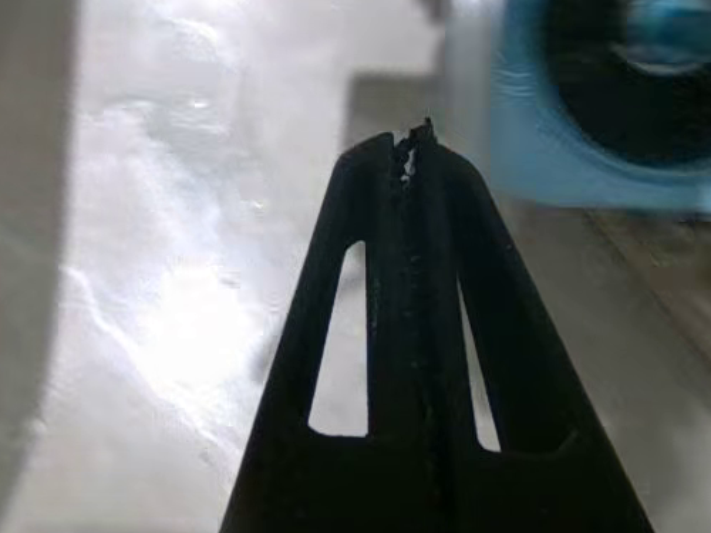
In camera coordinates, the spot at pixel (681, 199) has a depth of 259mm.
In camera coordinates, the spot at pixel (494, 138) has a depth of 258mm.
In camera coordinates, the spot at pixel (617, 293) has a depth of 445mm.
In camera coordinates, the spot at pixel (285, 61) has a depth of 408mm.
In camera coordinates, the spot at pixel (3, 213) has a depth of 418mm.
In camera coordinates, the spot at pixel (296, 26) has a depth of 405mm.
